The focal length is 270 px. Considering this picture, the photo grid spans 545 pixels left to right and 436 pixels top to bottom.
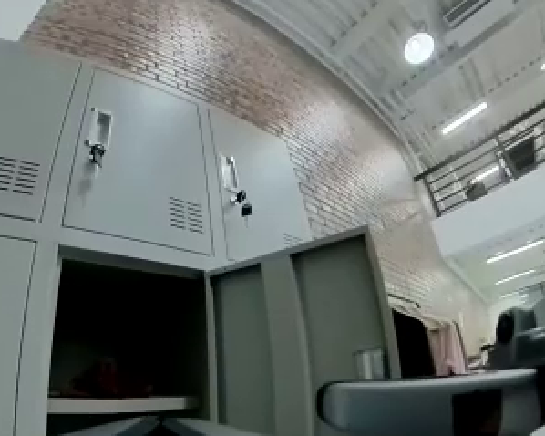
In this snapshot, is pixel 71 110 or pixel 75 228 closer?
pixel 75 228

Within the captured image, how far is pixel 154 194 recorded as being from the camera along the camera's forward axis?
446 mm

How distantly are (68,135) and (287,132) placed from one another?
1762 millimetres

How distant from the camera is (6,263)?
0.220 meters

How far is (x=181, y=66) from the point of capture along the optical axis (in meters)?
1.541

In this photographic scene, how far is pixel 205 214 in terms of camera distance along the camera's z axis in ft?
1.675

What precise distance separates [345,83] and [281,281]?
5.303 metres

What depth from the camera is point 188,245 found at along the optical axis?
447 mm

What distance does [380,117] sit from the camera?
5.703 meters

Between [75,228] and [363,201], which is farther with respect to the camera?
[363,201]

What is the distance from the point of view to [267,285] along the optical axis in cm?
40.2

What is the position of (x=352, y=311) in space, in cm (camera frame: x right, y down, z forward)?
(10.7, 11.3, 36.2)

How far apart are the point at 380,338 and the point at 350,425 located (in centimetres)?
23.5

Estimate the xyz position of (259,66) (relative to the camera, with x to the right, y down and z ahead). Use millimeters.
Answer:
(-35, -1294, 2402)

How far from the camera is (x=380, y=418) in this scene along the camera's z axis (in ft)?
0.374

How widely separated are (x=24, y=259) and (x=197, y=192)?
1.106 feet

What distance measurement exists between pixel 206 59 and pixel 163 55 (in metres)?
0.395

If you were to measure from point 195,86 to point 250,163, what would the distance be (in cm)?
107.6

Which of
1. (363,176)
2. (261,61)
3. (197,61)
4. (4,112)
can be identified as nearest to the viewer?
(4,112)

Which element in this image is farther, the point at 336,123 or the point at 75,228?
the point at 336,123

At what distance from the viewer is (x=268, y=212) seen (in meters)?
0.665

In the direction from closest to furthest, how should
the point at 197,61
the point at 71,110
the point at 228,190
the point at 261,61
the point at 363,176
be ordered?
the point at 71,110, the point at 228,190, the point at 197,61, the point at 261,61, the point at 363,176

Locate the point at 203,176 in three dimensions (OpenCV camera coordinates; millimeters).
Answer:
(-134, -88, 559)
